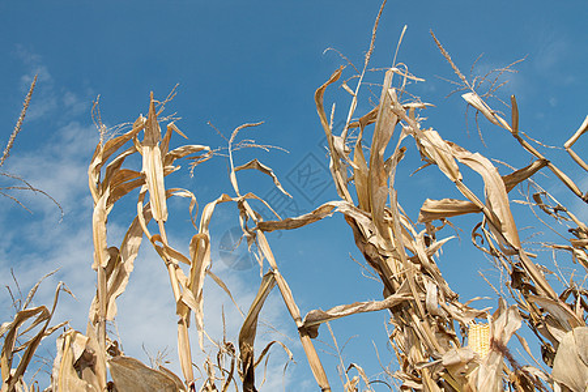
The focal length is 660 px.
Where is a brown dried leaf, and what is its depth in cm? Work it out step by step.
Location: (444, 209)
Endpoints: (418, 213), (476, 205)
Size in pixels = sqrt((476 - 418)^2 + (213 - 205)^2) = 59 px
Physical size ≈ 13.6 cm
Distance = focal length * physical size / size in pixels = 660 * 13.6 / 59 = 152.1 cm
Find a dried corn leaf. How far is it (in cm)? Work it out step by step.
Location: (378, 156)
Endpoints: (378, 233), (387, 71)
Size in pixels = sqrt((387 - 378)^2 + (233 - 71)^2) = 162 px
Physical size ≈ 36.9 cm
Distance = focal length * physical size / size in pixels = 660 * 36.9 / 162 = 150.3 cm
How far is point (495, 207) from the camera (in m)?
1.434
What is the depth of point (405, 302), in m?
1.484
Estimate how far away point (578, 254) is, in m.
1.705
